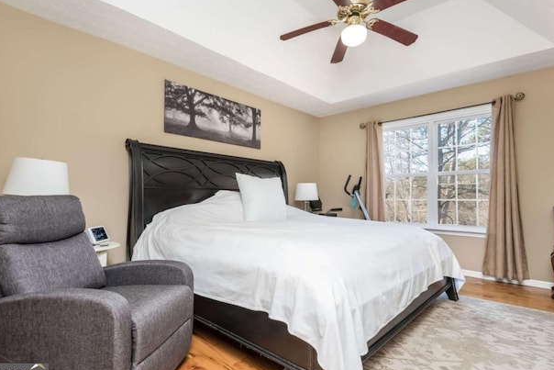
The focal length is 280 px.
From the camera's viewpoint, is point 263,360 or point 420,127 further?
point 420,127

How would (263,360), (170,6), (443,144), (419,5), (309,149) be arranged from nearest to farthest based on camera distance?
(263,360)
(170,6)
(419,5)
(443,144)
(309,149)

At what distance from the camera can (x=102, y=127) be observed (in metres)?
2.74

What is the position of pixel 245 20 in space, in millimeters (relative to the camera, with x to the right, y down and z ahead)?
(-334, -1743, 3020)

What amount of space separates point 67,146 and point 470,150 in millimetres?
4721

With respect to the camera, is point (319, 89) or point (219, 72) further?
point (319, 89)

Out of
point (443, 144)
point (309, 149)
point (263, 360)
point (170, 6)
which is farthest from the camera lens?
point (309, 149)

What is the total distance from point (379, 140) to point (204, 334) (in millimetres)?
3703

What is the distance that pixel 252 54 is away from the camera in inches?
129

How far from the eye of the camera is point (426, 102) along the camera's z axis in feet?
13.6

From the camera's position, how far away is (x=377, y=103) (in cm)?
457

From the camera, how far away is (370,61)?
397cm

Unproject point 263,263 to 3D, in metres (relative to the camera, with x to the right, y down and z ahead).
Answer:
(-0.08, 0.47, 1.67)

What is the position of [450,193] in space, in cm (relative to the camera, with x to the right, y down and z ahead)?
(250, 12, 401)

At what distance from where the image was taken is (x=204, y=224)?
247 cm

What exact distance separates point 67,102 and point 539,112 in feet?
16.4

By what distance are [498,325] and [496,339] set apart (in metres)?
0.29

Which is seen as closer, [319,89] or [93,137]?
[93,137]

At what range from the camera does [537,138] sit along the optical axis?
3.29 m

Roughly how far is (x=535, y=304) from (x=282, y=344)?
2.80m

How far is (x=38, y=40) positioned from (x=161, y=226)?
1.84m

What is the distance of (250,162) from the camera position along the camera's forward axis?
3.94 metres

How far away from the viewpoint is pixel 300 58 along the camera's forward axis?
3.76 metres
